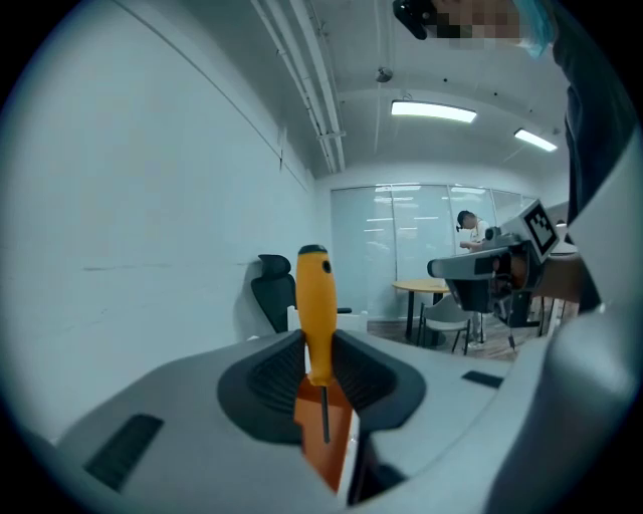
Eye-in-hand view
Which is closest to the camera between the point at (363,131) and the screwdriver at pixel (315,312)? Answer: the screwdriver at pixel (315,312)
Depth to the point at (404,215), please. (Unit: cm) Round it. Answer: 244 centimetres
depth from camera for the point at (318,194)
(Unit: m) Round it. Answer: 2.76 metres
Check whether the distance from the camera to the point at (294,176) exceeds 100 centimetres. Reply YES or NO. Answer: YES
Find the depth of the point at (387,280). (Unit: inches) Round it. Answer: 97 inches
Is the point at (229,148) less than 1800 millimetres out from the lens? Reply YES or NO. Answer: YES
